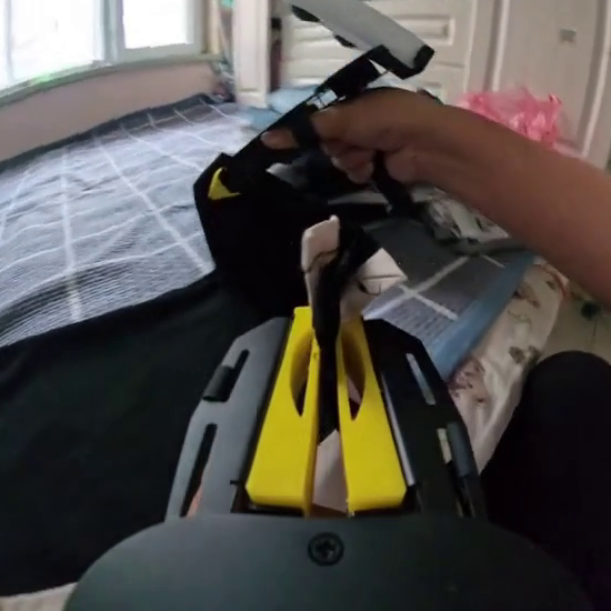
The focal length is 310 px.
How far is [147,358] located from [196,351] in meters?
0.062

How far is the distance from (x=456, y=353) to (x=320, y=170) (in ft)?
1.208

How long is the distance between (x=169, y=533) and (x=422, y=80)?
1423 millimetres

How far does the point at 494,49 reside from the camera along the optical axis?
2.416 feet

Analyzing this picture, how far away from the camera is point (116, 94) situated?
5.332 ft

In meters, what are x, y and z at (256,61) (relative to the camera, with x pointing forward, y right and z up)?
(1.573, -0.332, 1.496)

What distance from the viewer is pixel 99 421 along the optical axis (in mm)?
268

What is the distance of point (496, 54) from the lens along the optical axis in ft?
2.447

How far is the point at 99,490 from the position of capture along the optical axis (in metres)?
0.212

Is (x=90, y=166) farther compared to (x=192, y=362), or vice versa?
(x=90, y=166)

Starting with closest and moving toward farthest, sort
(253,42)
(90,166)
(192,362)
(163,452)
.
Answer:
(163,452) → (192,362) → (90,166) → (253,42)

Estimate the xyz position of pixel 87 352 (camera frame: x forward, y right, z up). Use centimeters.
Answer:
(34.3, -28.0, -5.9)

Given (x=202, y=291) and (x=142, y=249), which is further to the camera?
(x=142, y=249)

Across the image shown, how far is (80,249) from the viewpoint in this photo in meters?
0.564

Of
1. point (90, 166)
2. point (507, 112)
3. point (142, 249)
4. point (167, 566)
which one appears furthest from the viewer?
point (90, 166)

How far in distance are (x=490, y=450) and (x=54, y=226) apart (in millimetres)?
1020

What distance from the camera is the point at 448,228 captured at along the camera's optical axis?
59.5cm

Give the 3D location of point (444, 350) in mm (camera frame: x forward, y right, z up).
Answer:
(369, 177, -57)

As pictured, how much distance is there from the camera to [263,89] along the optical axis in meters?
1.629

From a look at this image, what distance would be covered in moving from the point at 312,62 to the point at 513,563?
6.142ft

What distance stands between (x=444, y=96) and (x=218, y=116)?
1.406 m

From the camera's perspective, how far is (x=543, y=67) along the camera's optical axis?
649mm

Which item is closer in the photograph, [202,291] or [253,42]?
[202,291]
